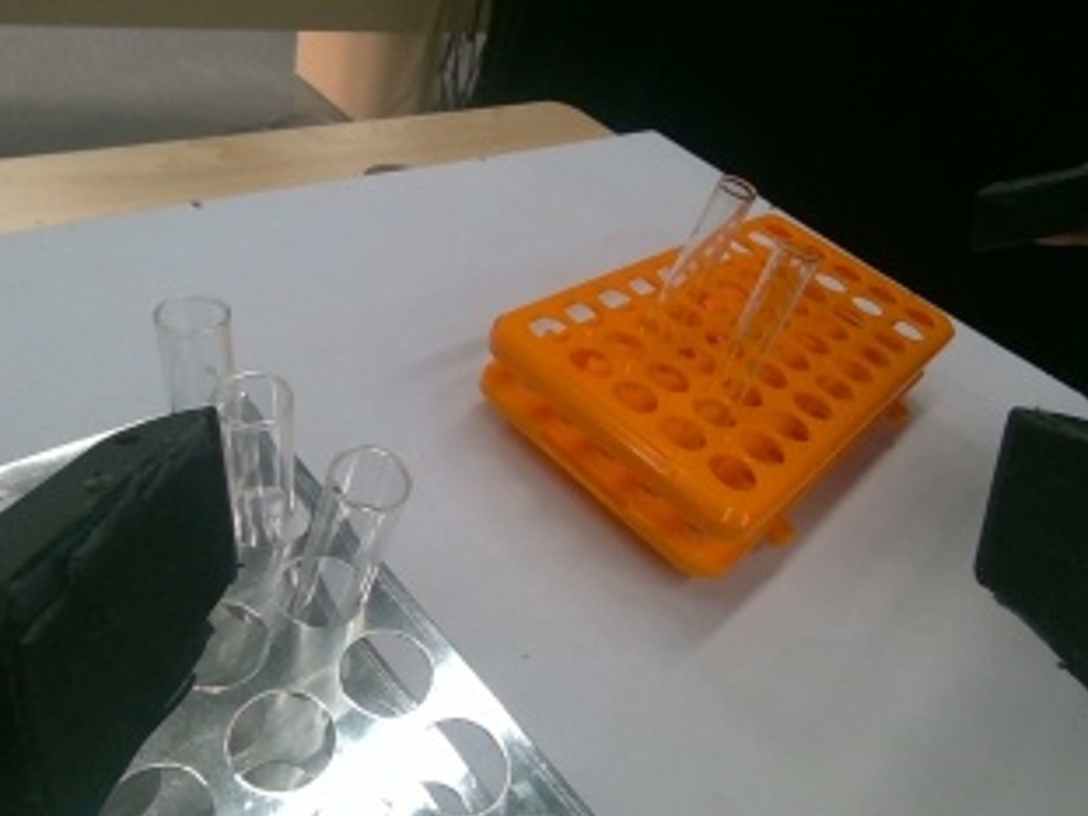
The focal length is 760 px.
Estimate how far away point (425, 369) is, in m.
0.34
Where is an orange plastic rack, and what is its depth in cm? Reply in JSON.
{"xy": [690, 460], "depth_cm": 26.1}
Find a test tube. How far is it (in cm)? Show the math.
Position in the image: (194, 316)
Endpoints: (164, 354), (230, 349)
Span in pixels = sqrt((230 - 164)^2 + (354 - 349)^2) = 66 px
Physical span: about 1.3 cm
Distance from the camera = focal length * physical span / span in pixels = 760 * 1.3 / 66 = 15.0 cm
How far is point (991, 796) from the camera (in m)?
0.25
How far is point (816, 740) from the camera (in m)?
0.25
